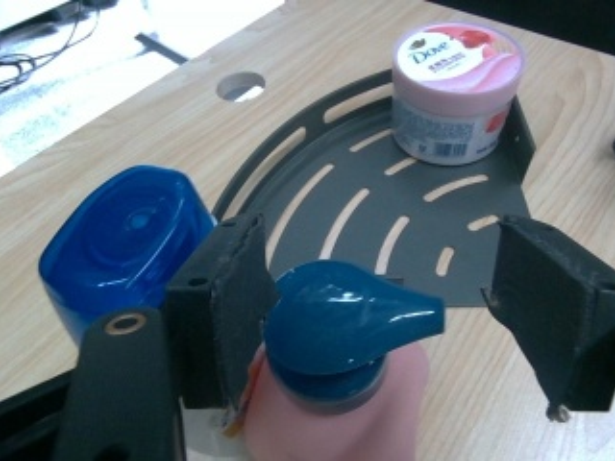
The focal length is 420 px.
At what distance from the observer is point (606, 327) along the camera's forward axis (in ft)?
0.222

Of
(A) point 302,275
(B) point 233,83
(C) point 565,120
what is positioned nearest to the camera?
(A) point 302,275

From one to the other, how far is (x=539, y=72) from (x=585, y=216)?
0.182 m

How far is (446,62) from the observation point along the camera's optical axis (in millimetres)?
295

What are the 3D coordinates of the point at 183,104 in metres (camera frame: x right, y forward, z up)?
(-0.121, 0.420, 0.124)

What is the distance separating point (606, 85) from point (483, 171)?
177mm

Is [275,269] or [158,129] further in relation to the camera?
[158,129]

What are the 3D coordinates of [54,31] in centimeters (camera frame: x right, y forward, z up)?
(-105.6, 183.0, 83.7)

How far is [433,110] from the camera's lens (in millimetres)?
290

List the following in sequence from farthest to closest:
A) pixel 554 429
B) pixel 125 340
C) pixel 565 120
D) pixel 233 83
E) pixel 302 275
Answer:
pixel 233 83 → pixel 565 120 → pixel 554 429 → pixel 302 275 → pixel 125 340

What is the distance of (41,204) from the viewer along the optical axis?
35.8cm

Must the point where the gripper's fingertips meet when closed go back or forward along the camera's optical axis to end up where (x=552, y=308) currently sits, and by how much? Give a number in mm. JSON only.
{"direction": "back", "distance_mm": 34}

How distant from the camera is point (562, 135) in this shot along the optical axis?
33.6cm

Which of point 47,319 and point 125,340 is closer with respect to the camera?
point 125,340

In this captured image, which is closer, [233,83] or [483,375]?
[483,375]

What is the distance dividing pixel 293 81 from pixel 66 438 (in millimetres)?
413

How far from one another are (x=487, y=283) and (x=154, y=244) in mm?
223

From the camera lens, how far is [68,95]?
1532 millimetres

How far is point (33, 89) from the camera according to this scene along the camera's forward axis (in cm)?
157.7

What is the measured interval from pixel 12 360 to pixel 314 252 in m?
0.202

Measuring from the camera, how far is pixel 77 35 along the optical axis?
70.39 inches

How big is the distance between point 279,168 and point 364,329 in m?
0.254

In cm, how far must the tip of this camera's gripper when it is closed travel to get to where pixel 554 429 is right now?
17.7

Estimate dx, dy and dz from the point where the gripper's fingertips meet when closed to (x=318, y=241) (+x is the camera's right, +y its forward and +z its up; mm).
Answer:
(-12, 191, -1)

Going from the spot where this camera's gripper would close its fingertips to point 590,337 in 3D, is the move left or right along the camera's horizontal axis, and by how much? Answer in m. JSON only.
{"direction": "right", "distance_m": 0.029}

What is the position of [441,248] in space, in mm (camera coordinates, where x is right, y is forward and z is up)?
(94, 285, -13)

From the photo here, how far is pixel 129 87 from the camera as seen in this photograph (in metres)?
1.517
